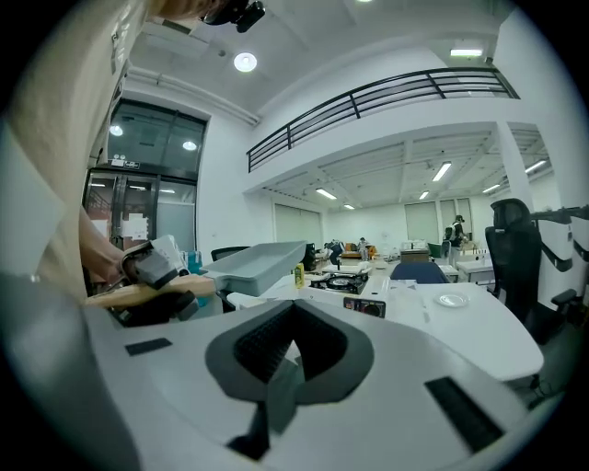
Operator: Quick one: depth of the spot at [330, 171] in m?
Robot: 3.11
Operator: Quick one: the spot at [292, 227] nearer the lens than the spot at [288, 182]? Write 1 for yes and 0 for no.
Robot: 0
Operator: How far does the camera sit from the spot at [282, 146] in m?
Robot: 2.75
